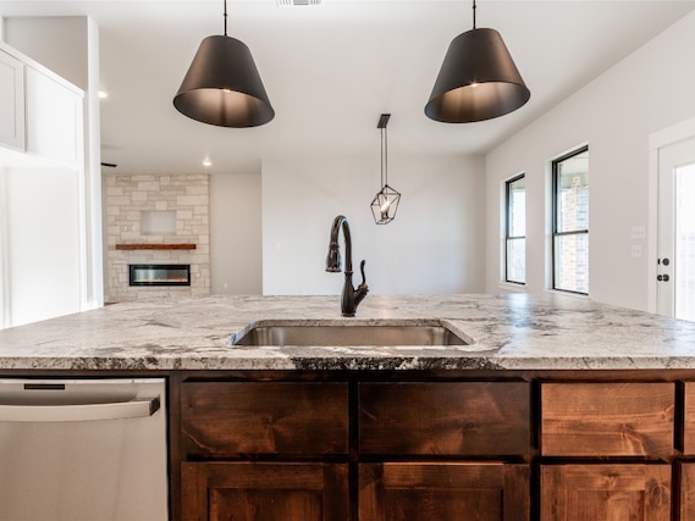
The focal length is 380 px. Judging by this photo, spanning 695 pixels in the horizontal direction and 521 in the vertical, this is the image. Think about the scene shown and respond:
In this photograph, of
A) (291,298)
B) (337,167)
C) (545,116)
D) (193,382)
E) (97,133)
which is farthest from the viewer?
(337,167)

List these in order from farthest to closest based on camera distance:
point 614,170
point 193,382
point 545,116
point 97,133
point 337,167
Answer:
1. point 337,167
2. point 545,116
3. point 614,170
4. point 97,133
5. point 193,382

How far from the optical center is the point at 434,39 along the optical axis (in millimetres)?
2669

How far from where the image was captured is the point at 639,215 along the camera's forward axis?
2.85 m

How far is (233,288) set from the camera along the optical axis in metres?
7.50

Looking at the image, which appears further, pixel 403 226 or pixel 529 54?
pixel 403 226

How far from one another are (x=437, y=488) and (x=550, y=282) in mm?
3872

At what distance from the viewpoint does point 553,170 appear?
13.5 ft

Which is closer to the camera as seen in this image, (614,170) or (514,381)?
(514,381)

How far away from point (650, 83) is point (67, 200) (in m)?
4.00

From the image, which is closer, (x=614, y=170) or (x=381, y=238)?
(x=614, y=170)

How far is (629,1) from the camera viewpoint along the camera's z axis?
2.32 meters

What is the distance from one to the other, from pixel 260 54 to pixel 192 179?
16.4ft

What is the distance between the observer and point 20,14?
2275 mm

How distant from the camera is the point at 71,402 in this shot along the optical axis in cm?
86

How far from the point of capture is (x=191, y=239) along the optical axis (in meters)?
7.27

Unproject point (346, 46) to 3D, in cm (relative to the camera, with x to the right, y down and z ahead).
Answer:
(-1, -155, 272)

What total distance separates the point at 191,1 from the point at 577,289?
402cm

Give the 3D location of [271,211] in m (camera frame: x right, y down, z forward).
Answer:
(-1.22, -0.78, 5.96)

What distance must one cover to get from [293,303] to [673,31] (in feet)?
10.0

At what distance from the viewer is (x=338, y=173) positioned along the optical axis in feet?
19.6

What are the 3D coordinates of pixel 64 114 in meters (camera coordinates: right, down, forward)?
(-1.69, -0.87, 2.18)

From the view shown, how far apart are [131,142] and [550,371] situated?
5668 mm
